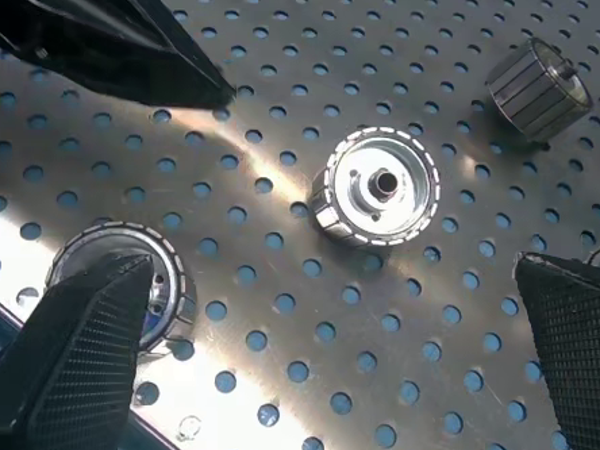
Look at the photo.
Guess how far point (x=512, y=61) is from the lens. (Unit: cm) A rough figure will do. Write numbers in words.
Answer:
Twenty-two centimetres
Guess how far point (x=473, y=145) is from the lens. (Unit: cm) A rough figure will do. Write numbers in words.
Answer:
Twenty-three centimetres
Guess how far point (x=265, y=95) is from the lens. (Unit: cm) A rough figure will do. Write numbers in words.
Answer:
Twenty-two centimetres
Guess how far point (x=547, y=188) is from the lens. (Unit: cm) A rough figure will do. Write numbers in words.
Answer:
Twenty-three centimetres
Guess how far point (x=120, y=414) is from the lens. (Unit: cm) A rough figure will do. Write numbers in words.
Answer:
Nine centimetres
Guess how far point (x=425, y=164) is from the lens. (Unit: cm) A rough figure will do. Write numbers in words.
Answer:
Eighteen centimetres
